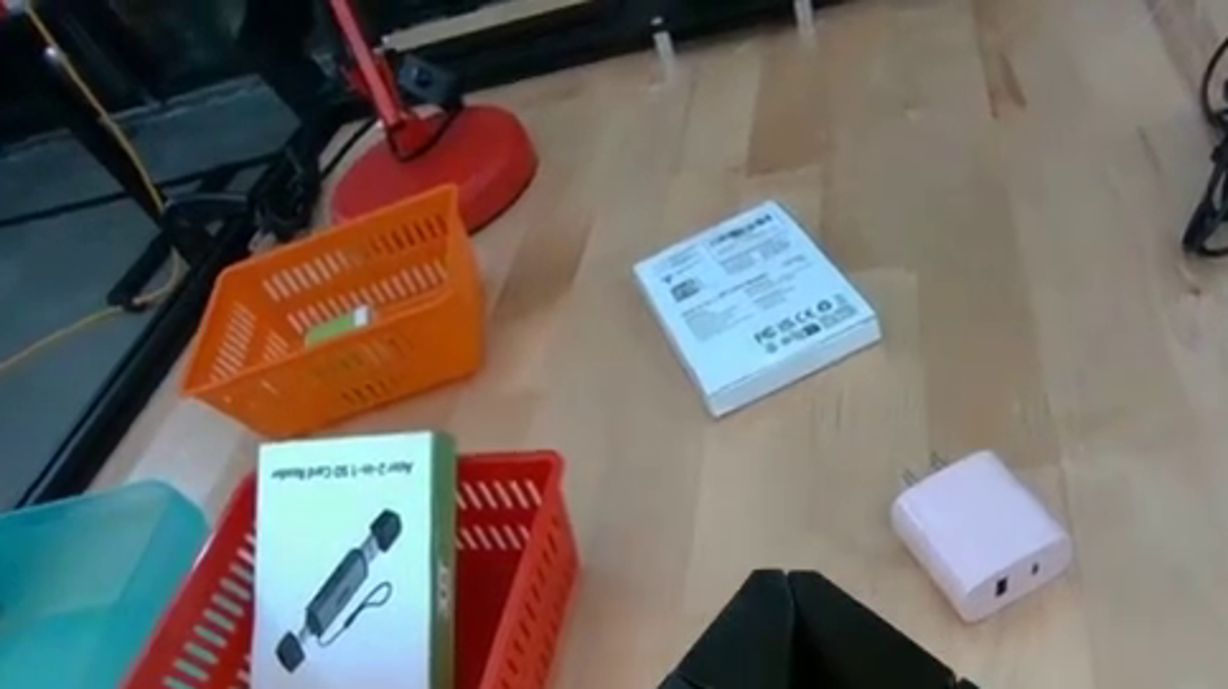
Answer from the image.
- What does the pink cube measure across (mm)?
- 44 millimeters
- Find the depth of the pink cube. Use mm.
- 275 millimeters
